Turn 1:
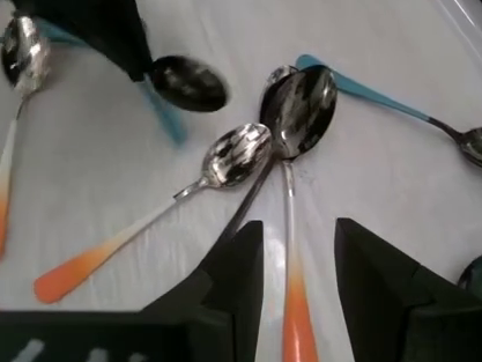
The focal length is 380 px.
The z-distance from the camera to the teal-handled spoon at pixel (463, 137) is 27.2 centimeters.
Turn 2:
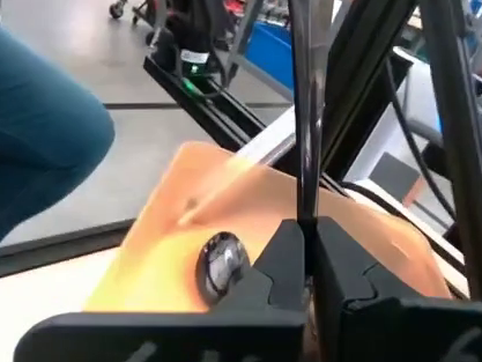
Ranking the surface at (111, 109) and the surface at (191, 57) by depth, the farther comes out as the surface at (111, 109).
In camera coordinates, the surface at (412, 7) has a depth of 24.9 centimeters.
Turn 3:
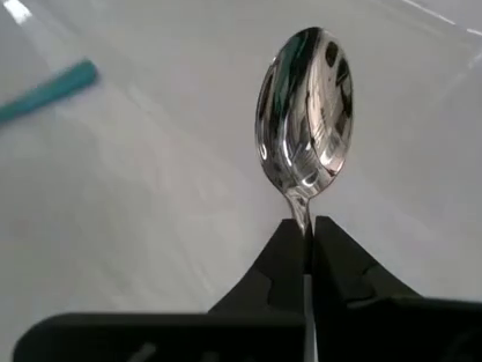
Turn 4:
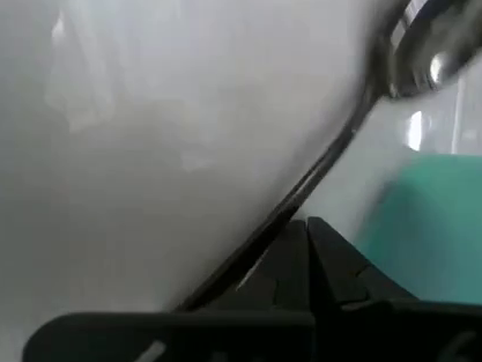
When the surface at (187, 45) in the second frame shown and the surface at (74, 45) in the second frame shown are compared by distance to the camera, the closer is the surface at (187, 45) in the second frame shown.
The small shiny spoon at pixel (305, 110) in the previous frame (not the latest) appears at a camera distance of 10.6 centimeters.
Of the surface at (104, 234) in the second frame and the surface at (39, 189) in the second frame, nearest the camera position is the surface at (104, 234) in the second frame.
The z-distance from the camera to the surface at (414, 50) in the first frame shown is 31.3 centimeters.
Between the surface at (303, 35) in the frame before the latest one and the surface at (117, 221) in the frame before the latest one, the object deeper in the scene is the surface at (117, 221) in the frame before the latest one.
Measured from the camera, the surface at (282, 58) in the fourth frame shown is 8.0 centimeters away.
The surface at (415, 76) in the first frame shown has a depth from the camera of 30.2 centimeters.
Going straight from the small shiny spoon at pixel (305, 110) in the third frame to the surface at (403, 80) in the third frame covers 12.9 centimeters.
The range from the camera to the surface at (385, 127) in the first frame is 28.3 centimeters.
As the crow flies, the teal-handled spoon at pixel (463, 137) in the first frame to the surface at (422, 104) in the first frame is 4.1 centimeters.
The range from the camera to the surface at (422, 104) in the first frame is 29.2 centimeters.
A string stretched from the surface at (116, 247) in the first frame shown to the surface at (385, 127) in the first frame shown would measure 21.1 centimeters.
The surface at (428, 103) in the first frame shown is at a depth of 29.3 centimeters.
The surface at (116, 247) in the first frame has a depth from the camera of 23.9 centimeters.
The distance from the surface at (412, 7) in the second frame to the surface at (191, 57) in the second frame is 29.1 centimeters.
